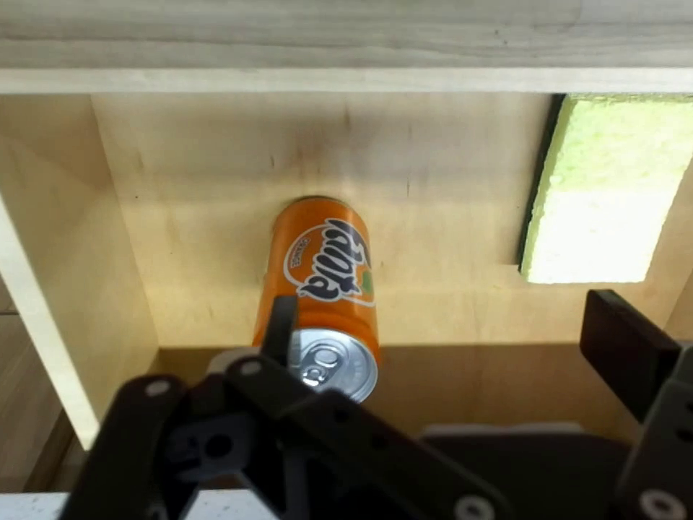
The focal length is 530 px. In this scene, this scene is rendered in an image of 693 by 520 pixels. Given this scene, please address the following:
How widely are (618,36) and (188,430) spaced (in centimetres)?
14.5

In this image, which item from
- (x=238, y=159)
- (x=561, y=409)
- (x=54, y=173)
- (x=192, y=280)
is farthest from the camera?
(x=561, y=409)

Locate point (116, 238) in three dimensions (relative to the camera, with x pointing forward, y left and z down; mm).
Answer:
(288, 126, -12)

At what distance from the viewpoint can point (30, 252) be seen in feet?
0.676

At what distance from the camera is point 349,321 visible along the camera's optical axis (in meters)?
0.217

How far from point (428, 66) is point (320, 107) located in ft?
0.405

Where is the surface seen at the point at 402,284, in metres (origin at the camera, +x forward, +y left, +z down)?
(0.330, -0.035, 0.015)

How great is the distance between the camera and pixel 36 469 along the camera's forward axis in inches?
11.63

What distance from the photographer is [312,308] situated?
0.219 m

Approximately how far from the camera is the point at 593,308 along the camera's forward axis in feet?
0.504

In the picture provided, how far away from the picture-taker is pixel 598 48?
14.3 centimetres

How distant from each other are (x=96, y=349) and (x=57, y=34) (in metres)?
0.170

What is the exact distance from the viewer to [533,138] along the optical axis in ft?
0.895

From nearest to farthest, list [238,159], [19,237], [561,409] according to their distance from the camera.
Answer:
[19,237]
[238,159]
[561,409]

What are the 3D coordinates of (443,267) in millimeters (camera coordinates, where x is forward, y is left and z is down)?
(323, -59, 5)

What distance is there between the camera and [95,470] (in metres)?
0.084

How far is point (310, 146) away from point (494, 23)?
0.146m

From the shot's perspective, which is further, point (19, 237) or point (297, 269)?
point (297, 269)

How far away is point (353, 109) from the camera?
0.262 m

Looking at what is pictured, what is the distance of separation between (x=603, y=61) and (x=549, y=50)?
16 millimetres

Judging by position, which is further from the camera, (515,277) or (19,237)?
(515,277)

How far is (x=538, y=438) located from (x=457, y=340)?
0.887 ft
